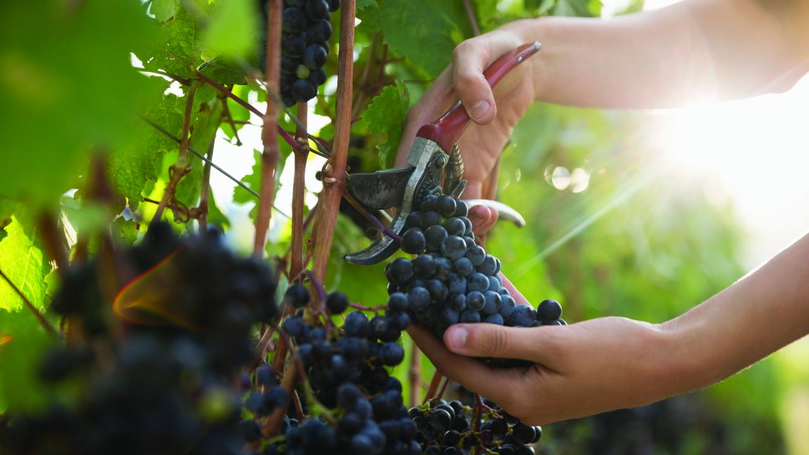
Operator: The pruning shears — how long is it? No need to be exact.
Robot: Approx. 0.21 m
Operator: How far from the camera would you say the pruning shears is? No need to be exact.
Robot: Approx. 0.65 m
